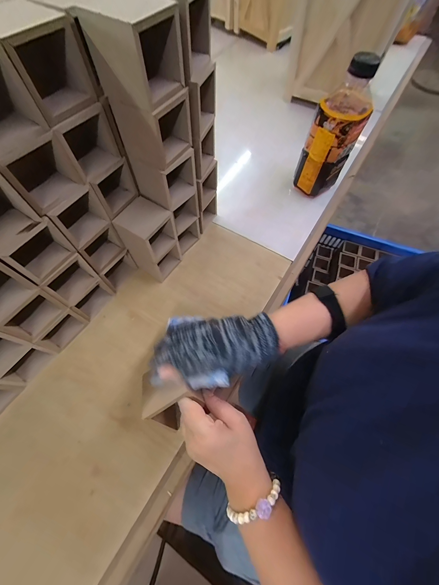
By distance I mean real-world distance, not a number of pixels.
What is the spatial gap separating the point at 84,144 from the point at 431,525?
1.583ft

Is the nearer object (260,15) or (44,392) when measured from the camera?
(44,392)

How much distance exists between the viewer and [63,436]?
1.023ft

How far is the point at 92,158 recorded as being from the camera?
28.5 cm

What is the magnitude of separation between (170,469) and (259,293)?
0.287m

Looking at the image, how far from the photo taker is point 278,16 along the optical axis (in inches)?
28.96

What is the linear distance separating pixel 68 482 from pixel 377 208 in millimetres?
1854

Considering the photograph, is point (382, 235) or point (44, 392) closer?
point (44, 392)

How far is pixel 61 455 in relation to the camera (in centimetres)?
30.2

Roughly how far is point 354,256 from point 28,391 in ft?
3.210

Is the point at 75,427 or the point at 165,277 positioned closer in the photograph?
the point at 75,427

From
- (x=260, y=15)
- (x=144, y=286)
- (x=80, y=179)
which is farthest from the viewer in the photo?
(x=260, y=15)

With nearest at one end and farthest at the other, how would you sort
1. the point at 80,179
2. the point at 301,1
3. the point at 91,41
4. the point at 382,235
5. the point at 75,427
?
the point at 91,41, the point at 80,179, the point at 75,427, the point at 301,1, the point at 382,235

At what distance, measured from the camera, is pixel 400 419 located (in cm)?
17.3

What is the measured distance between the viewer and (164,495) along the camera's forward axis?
0.963 ft

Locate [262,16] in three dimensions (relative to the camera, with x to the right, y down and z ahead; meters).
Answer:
(0.147, -0.957, 0.805)

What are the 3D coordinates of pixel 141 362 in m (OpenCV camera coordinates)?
(-0.121, 0.108, 0.359)

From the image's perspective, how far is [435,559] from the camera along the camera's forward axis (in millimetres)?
131

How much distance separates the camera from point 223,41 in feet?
2.948

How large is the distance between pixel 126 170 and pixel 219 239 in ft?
0.674

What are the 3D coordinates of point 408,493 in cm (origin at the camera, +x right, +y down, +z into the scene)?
(12.4, 13.2, 15.3)

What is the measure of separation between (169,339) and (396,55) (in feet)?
4.914

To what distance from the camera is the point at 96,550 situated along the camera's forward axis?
0.267m
